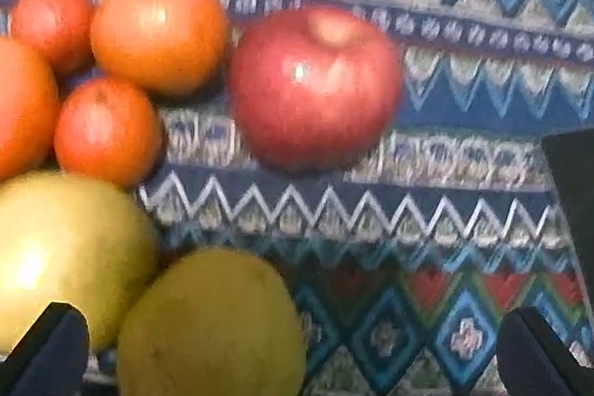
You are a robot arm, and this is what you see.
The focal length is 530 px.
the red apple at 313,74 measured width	68 mm
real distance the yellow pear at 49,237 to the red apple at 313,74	109 mm
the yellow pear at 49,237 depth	160 mm
